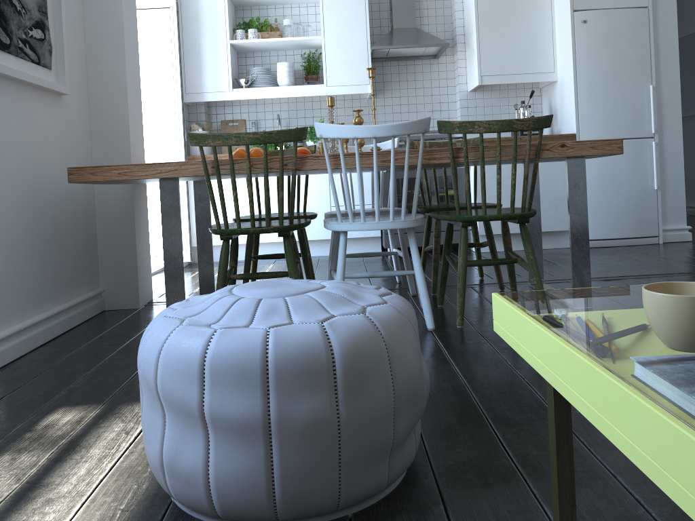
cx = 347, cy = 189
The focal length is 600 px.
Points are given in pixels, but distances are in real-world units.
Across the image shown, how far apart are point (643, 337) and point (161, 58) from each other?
11.3 meters

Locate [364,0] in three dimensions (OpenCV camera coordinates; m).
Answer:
(0.14, -1.57, 4.97)

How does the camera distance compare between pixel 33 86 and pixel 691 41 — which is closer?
pixel 33 86

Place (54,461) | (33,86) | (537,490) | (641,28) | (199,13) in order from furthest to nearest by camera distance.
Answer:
(199,13), (641,28), (33,86), (54,461), (537,490)

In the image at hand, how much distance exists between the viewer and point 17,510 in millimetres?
1156

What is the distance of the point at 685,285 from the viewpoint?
2.27 feet

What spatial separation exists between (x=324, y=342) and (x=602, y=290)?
154 inches

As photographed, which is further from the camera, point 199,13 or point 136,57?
point 199,13

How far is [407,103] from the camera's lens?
17.6 feet

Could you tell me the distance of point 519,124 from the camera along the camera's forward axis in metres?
2.32

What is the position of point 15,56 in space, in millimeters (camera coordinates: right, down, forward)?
(-1330, -531, 2393)

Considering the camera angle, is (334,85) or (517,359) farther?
(334,85)

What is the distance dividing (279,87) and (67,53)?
88.8 inches

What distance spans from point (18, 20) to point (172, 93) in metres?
11.1

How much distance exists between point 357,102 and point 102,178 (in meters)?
3.26

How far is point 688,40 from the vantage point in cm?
680

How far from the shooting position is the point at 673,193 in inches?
183

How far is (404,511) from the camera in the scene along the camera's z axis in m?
1.08

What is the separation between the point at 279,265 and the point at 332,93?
1505mm

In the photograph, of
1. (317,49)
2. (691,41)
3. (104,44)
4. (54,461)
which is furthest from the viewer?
(691,41)

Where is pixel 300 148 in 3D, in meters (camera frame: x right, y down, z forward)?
(-0.24, -0.21, 3.05)

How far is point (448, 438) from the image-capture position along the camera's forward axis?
1382 millimetres

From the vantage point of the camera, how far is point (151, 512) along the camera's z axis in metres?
1.13
